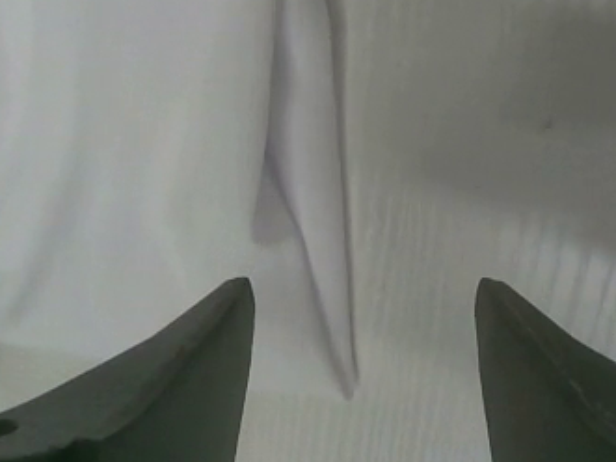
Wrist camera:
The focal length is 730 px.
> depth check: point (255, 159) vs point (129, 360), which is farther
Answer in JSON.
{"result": "point (255, 159)"}
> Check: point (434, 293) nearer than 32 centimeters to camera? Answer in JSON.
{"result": true}
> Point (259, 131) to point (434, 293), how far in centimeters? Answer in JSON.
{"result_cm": 6.9}
